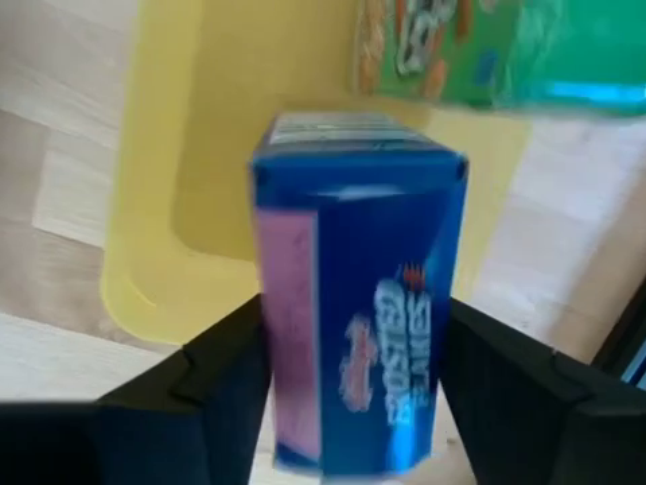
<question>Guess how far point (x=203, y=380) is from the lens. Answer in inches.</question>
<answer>2.5 in</answer>
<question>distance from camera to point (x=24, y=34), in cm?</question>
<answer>17.3 cm</answer>
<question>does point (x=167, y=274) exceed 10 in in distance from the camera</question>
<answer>no</answer>
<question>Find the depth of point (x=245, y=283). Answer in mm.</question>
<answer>220 mm</answer>
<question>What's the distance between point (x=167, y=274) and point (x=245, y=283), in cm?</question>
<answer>3.8 cm</answer>
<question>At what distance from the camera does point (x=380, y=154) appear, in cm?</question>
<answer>7.7 cm</answer>
